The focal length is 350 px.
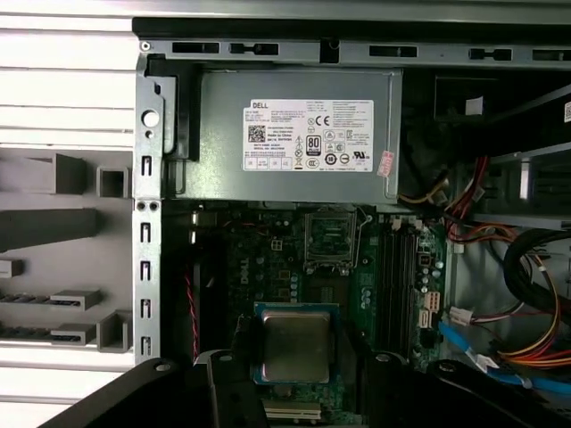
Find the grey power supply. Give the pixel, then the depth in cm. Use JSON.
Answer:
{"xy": [299, 134], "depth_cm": 21.1}

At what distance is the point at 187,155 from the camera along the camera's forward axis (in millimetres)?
203

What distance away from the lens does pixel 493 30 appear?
0.637 feet

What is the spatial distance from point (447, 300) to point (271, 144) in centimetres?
26.6

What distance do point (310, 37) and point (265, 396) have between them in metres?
0.332

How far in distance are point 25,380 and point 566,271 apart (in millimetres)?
596

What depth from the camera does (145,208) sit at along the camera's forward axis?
0.200m

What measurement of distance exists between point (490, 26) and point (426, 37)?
0.112 feet

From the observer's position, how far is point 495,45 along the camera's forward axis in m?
0.197

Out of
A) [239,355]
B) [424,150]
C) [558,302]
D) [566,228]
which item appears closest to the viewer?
[239,355]

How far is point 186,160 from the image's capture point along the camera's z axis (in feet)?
0.691

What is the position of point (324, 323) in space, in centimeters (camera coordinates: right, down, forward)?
(1.8, 4.5, 15.6)

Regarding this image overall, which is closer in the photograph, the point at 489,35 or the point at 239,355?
the point at 239,355

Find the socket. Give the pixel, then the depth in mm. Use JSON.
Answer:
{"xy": [330, 239], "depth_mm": 354}

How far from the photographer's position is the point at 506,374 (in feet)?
1.007

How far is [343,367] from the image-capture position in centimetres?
13.7

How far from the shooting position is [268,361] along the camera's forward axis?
0.159 metres

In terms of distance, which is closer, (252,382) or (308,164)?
(252,382)

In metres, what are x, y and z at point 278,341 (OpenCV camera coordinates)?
(-0.002, 0.054, 0.158)
